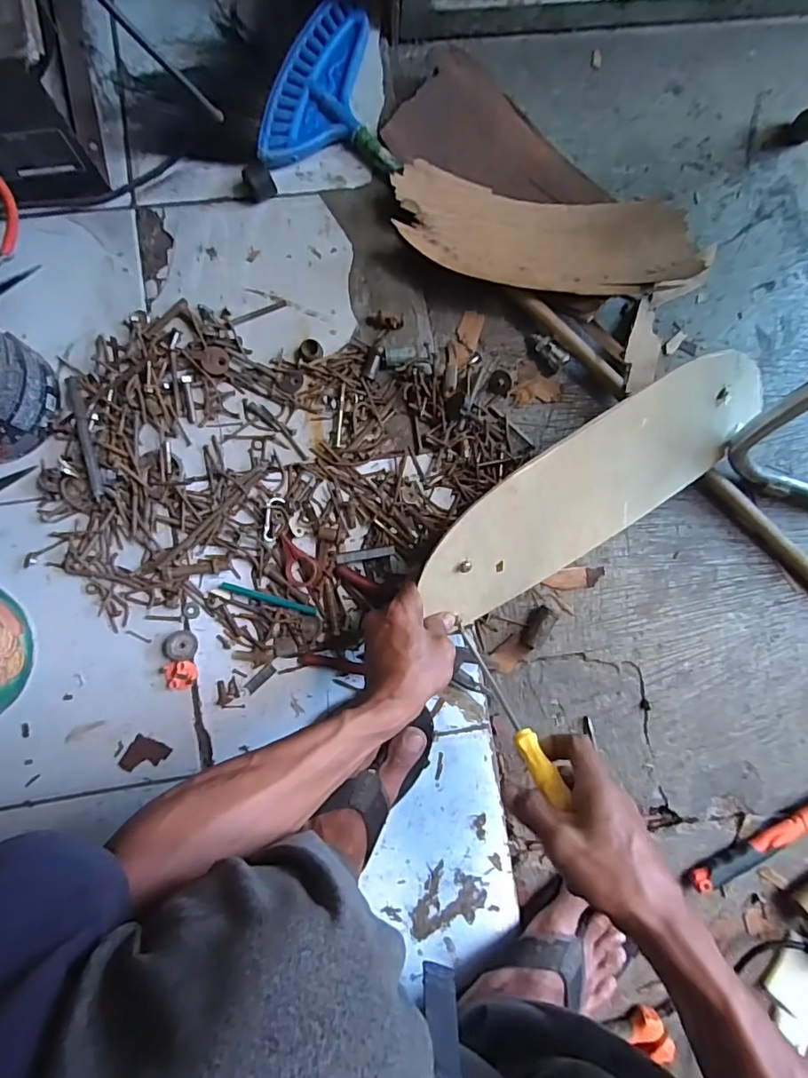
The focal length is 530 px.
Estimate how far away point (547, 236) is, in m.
0.55
